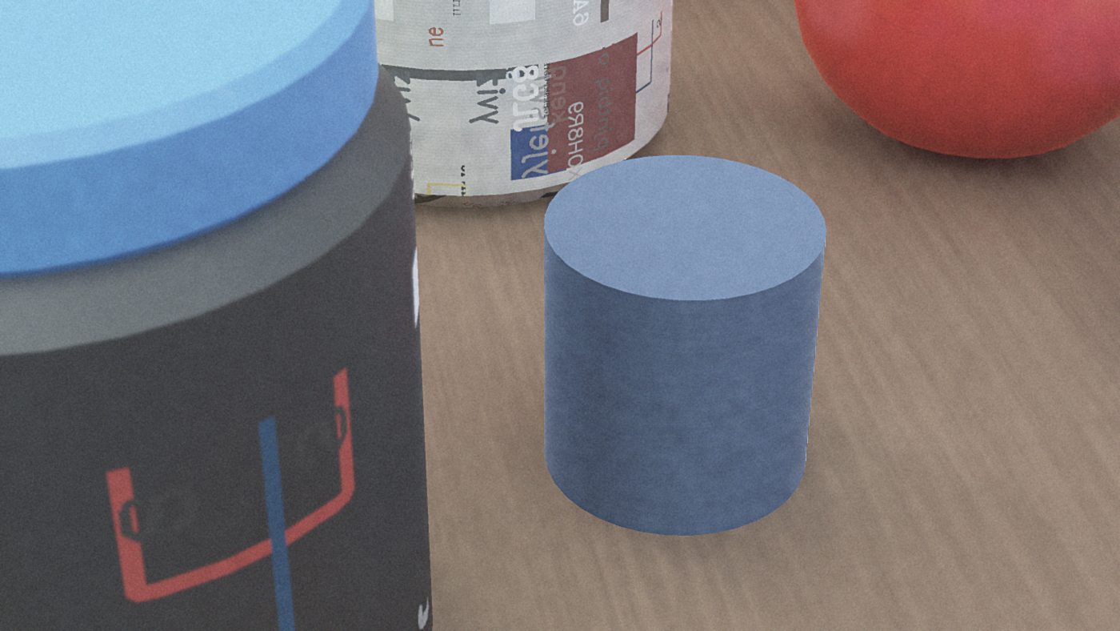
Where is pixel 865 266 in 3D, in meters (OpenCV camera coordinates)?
(0.054, -0.009, 0.352)

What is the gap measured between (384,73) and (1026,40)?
0.15 m

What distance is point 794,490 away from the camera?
0.979 feet

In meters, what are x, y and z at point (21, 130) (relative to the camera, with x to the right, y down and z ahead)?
(-0.049, -0.017, 0.182)

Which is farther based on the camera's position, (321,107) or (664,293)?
(664,293)

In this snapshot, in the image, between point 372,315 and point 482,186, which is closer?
point 372,315

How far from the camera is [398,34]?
344 mm

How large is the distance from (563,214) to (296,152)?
0.302 ft

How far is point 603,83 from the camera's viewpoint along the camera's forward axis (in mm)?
358

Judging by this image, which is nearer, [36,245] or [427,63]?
[36,245]

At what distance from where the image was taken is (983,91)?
0.35m

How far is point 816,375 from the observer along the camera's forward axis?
12.75 inches

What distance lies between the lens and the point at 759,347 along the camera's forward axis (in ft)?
0.90

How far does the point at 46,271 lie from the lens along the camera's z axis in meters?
0.19

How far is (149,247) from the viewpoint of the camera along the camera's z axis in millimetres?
190

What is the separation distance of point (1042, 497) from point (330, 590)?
0.12m

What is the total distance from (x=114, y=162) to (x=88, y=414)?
0.085ft
